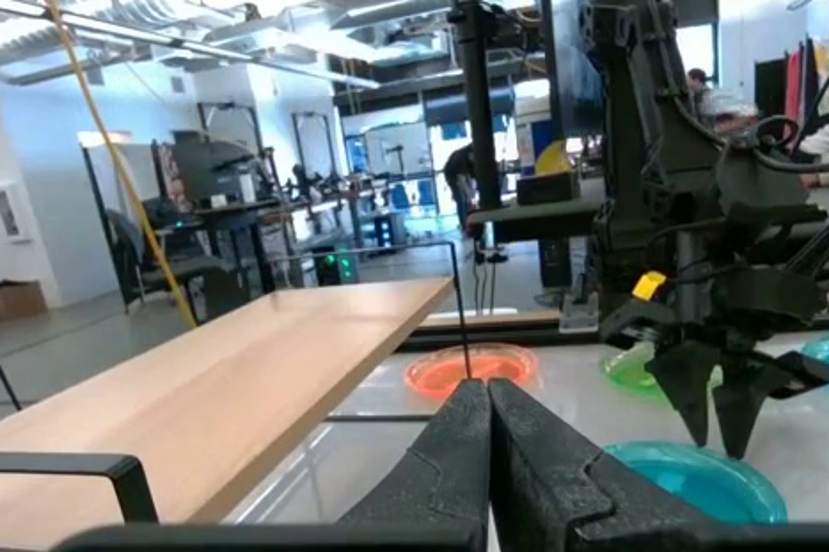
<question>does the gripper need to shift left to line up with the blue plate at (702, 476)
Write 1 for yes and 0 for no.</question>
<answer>0</answer>
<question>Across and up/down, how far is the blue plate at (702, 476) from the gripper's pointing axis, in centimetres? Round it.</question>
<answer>18 cm right; 19 cm down</answer>
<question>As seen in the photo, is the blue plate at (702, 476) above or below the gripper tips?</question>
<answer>below</answer>
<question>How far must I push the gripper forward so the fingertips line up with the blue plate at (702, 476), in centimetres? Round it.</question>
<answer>24 cm</answer>
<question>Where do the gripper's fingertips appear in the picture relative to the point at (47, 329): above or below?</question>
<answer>below</answer>
